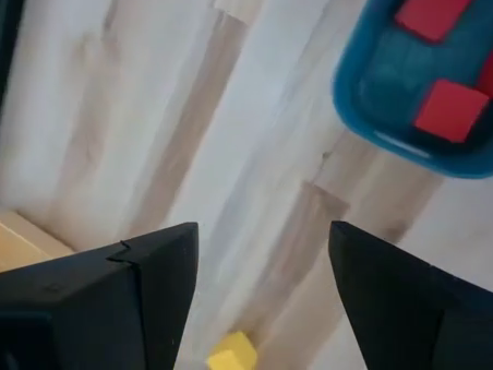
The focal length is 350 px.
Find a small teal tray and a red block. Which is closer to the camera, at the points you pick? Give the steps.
Small teal tray: pixel (393, 64), depth ≈ 23.9 cm
Red block: pixel (453, 106), depth ≈ 20.6 cm
Compare the depths: 20.6 < 23.9
Closer to the camera: red block
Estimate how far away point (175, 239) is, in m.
0.089
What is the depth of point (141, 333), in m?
0.061
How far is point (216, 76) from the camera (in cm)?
28.9
